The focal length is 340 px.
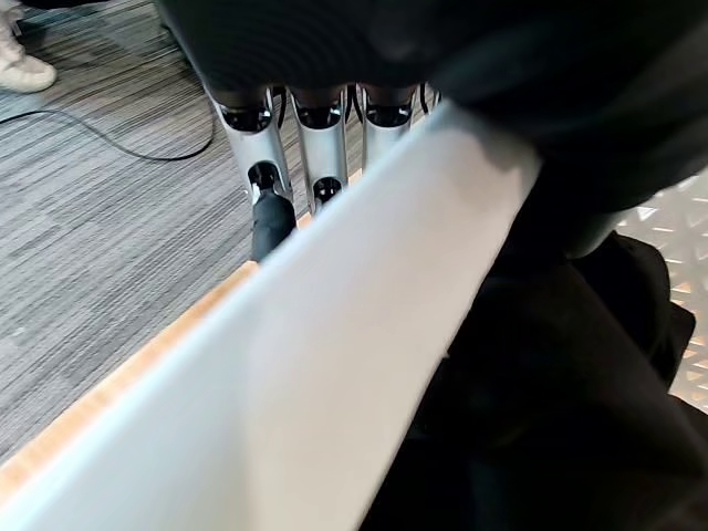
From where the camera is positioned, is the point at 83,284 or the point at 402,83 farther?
the point at 83,284

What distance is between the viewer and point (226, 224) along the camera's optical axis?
2.219 ft

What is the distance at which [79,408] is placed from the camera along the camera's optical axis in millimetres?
130

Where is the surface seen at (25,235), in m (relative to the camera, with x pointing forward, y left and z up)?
(0.567, 0.549, 0.084)

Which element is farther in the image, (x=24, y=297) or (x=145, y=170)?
(x=145, y=170)

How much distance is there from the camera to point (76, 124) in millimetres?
699

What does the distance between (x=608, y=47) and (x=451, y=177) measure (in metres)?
0.024

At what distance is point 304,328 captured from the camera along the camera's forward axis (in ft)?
0.145

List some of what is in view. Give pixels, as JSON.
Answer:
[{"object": "black garment", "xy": [553, 387]}]

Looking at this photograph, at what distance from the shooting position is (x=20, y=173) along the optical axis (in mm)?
617

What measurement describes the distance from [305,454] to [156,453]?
0.015m

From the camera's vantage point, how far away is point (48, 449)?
120 mm

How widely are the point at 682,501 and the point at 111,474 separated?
9.0 cm

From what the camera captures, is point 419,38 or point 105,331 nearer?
point 419,38

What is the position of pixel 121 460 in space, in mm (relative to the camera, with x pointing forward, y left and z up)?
(33, 23, -16)

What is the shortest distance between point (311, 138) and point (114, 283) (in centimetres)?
59.4

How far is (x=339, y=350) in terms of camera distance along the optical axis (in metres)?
0.045

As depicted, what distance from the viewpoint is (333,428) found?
42 millimetres
